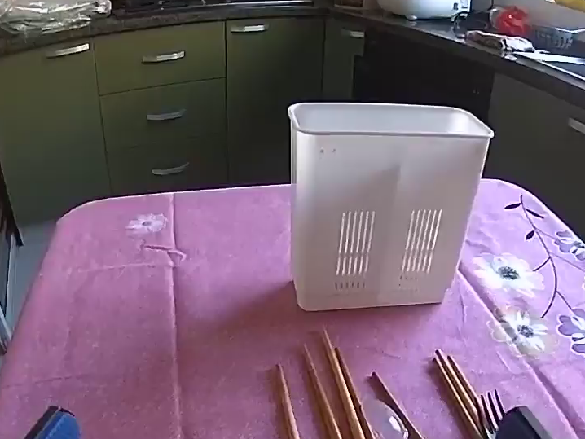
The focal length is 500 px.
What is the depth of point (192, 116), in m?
1.777
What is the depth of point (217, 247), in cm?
48.8
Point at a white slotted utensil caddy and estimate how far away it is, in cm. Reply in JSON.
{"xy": [383, 179], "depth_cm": 33.9}
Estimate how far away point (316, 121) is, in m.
0.366
